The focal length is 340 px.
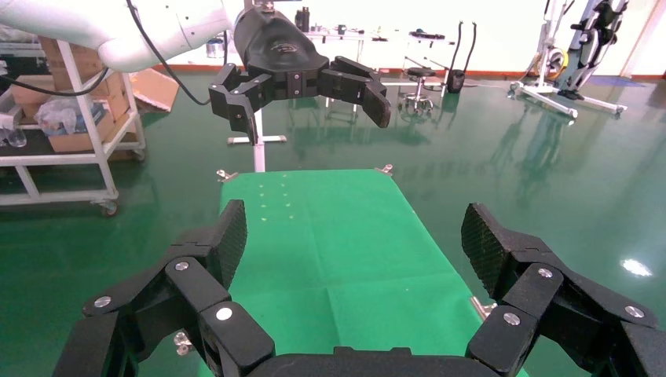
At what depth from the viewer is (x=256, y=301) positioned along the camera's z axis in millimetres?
750

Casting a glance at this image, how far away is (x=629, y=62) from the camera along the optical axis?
497.6 cm

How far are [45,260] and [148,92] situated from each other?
6.461 feet

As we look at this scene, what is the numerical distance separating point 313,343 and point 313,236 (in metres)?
0.322

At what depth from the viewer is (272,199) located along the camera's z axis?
1083 mm

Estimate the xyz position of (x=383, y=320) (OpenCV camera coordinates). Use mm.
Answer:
(101, 268, 712)

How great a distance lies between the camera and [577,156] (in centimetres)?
277.7

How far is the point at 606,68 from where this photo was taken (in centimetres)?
498.4

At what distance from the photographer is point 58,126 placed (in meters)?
1.520

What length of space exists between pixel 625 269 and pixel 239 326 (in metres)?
2.267

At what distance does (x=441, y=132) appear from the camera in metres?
3.151

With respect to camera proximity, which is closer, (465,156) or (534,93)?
(465,156)

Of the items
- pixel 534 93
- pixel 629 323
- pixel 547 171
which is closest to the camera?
pixel 629 323

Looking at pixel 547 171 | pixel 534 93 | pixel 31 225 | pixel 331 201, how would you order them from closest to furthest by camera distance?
pixel 331 201, pixel 31 225, pixel 547 171, pixel 534 93

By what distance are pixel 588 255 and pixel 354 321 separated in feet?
5.652

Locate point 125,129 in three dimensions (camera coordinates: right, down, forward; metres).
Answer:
(-1.179, -0.354, 1.908)

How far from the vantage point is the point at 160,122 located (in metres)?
2.910

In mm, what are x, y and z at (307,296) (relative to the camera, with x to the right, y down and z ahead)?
(-62, 233, 764)

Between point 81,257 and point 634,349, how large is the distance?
6.328ft

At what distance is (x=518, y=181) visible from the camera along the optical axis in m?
2.456

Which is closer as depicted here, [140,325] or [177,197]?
[140,325]

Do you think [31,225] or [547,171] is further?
[547,171]

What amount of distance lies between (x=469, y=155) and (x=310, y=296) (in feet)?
7.785
